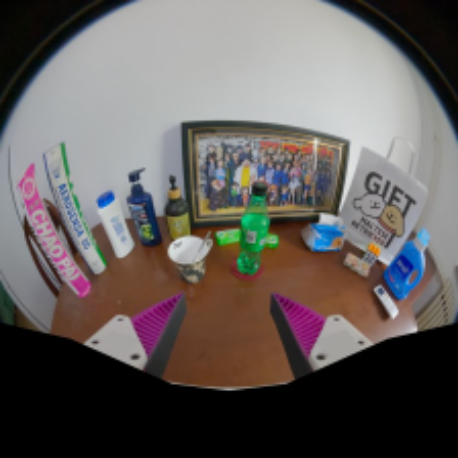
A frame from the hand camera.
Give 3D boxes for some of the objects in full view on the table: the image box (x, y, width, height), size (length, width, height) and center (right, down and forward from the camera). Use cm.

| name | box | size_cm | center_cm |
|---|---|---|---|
| patterned paper cup | [168, 235, 45, 49] | [9.9, 9.5, 9.4] | [-9.3, 8.1, 44.5] |

